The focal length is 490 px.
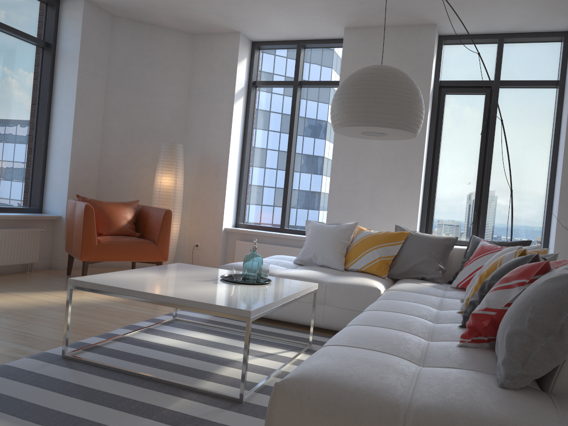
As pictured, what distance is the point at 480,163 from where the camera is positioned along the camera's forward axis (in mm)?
5407

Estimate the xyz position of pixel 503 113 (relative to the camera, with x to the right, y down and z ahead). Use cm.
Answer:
(240, -109, 538)

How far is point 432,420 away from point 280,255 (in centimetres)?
355

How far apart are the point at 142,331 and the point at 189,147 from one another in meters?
3.35

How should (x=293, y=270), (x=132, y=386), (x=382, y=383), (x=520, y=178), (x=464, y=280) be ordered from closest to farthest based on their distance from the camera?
(x=382, y=383), (x=132, y=386), (x=464, y=280), (x=293, y=270), (x=520, y=178)

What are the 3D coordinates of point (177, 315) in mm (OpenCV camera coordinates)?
(-827, 801, 3829)

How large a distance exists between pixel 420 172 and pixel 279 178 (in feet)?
6.06

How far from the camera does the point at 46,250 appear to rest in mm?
5424

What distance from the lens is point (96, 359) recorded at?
8.84 ft

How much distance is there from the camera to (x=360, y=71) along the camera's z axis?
3.05 metres

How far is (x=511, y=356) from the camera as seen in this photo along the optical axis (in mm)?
1575

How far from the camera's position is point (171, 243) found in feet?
18.9

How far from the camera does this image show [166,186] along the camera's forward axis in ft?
18.6

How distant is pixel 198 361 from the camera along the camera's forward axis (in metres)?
2.80

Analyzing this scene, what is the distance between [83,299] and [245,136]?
301 centimetres

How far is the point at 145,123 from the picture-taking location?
6.04 m

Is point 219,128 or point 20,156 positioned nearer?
point 20,156

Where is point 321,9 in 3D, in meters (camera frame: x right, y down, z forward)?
(0.39, -2.11, 5.10)

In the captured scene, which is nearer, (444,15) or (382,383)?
(382,383)

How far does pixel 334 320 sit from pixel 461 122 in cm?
308

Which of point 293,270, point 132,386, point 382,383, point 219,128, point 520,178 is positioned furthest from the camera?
point 219,128

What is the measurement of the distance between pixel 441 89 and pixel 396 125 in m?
2.98

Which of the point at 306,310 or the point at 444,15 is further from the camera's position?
the point at 444,15
